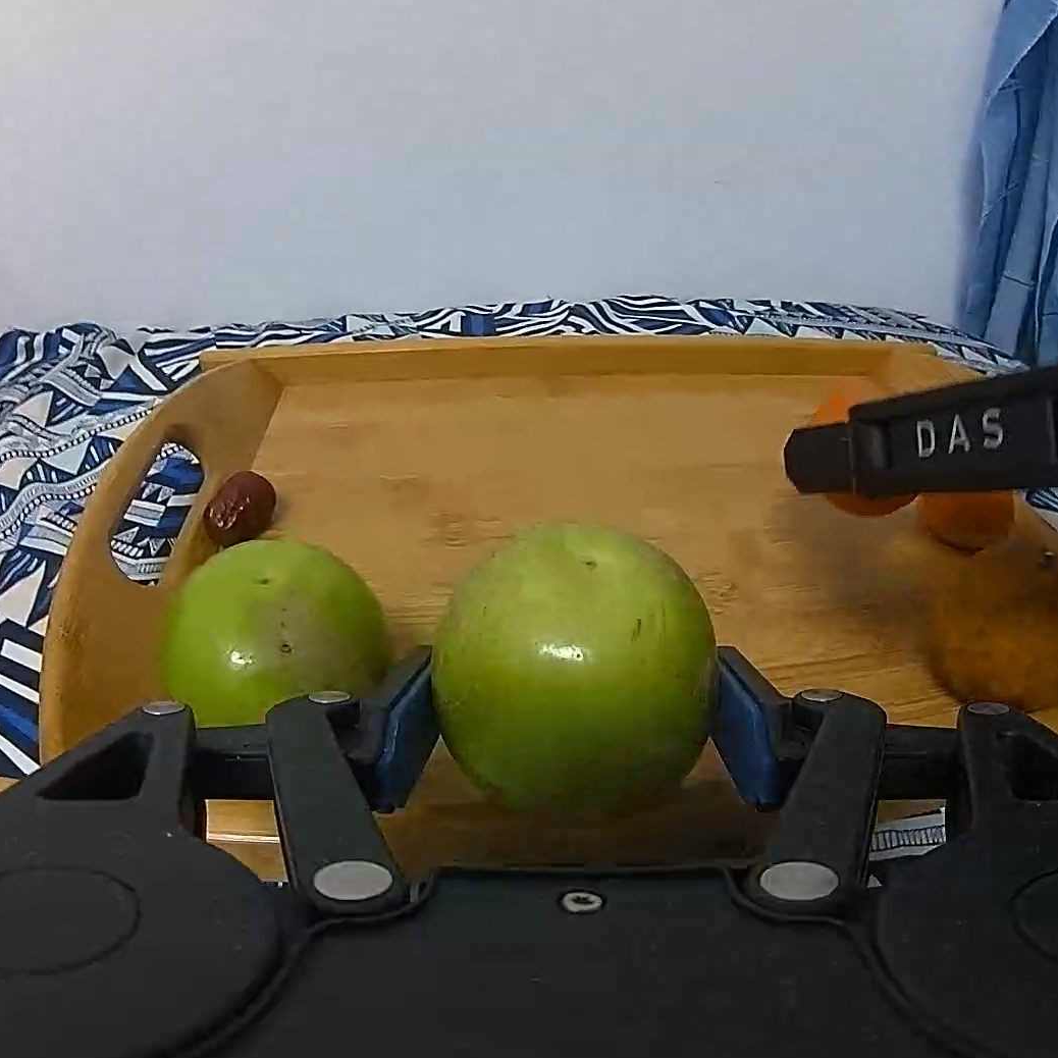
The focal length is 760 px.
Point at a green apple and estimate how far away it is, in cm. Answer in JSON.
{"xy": [574, 665], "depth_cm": 11.4}
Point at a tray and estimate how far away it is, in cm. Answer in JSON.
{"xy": [482, 466], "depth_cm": 28.8}
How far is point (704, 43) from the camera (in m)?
0.470
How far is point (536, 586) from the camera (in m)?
0.122
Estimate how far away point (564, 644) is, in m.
0.115
